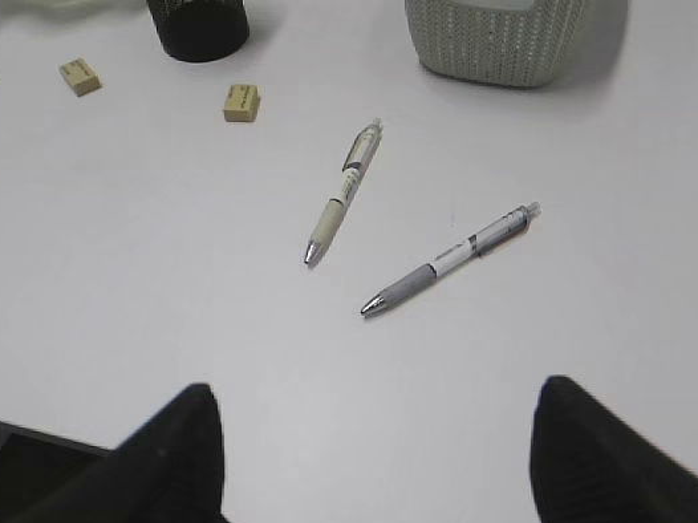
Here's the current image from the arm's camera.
- Sliding the camera sideways to get the eraser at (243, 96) out of the shot quickest, which way should it move, right or left?
= right
- Which direction, left or right, would a camera pan that heads away from the eraser?
= right
